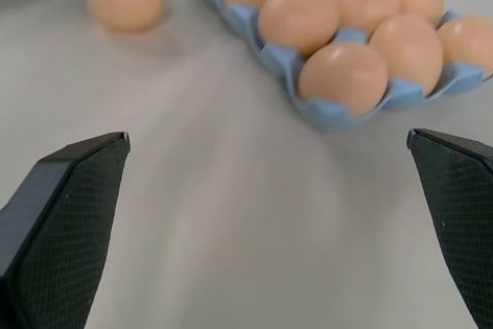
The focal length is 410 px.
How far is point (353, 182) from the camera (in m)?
0.195
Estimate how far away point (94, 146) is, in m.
0.085
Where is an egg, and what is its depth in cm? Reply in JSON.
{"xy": [346, 74], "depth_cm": 19.2}
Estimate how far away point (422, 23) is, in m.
0.219
